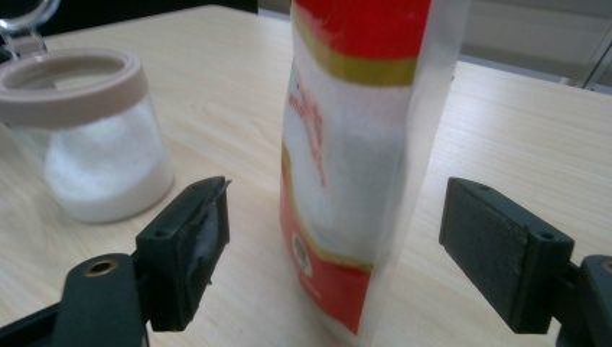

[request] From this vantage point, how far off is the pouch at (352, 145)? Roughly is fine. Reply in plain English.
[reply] Maybe 0.09 m.
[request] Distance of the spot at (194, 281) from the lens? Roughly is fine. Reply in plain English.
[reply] Depth: 0.07 m.
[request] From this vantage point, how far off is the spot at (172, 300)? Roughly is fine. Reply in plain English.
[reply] 0.07 m from the camera.
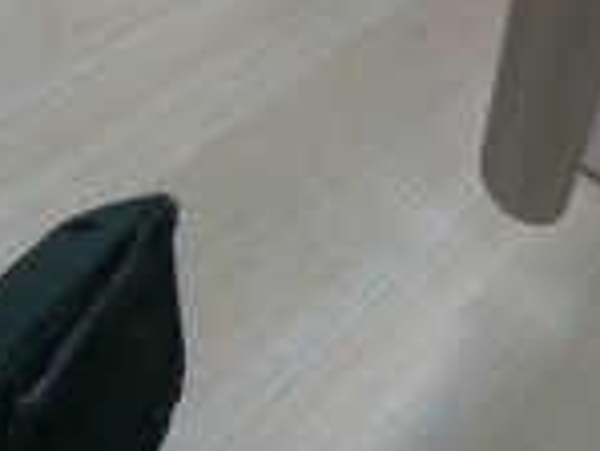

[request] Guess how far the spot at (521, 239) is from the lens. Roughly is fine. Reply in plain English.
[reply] Somewhere near 0.17 m.
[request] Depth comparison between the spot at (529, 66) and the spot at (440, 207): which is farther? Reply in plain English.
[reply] The spot at (440, 207) is the farther one.
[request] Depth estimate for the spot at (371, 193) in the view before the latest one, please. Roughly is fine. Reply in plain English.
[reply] It's roughly 0.10 m from the lens.
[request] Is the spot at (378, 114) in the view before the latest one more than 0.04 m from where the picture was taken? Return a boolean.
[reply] True
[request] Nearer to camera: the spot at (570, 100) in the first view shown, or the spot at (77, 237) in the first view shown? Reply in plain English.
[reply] the spot at (77, 237) in the first view shown
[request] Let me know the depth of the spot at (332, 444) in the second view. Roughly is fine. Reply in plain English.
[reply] Around 0.15 m.
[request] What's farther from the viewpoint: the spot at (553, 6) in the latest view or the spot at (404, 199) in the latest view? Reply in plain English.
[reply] The spot at (404, 199) in the latest view is the farther one.
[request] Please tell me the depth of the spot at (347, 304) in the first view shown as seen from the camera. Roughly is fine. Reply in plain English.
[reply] The spot at (347, 304) in the first view shown sits about 0.14 m away.
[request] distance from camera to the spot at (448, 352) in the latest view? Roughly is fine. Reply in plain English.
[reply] 0.16 m.
